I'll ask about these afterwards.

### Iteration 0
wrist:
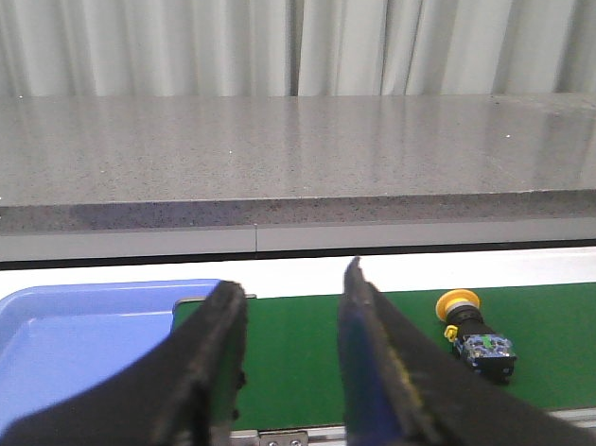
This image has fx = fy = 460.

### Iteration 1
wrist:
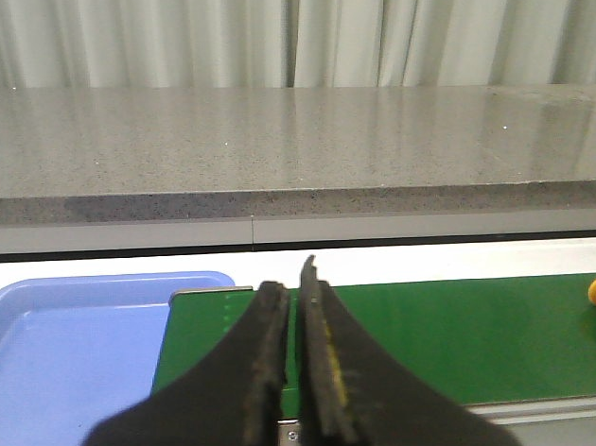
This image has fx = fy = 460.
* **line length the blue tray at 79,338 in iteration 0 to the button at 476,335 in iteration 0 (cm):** 39.8
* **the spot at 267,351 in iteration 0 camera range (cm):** 39.9

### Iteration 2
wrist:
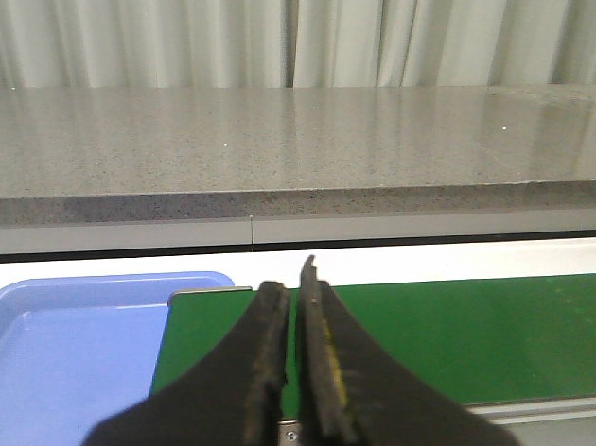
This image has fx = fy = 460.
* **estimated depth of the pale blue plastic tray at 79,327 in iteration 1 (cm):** 50.7

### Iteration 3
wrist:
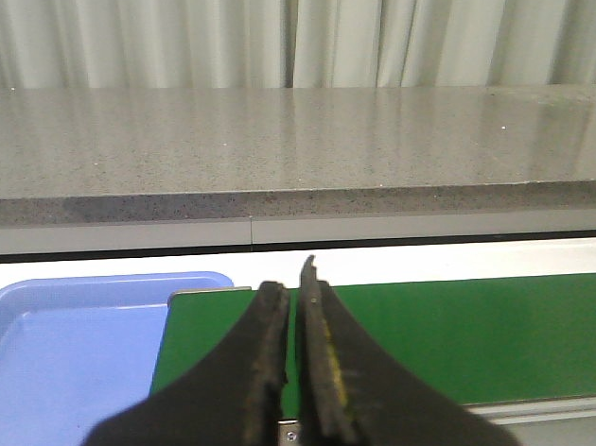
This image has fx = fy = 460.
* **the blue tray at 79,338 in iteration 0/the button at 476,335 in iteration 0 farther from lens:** blue tray
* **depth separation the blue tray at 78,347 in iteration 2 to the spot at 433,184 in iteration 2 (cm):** 14.6
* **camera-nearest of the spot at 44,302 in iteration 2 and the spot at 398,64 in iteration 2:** spot at 44,302 in iteration 2
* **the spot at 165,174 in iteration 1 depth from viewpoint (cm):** 64.7
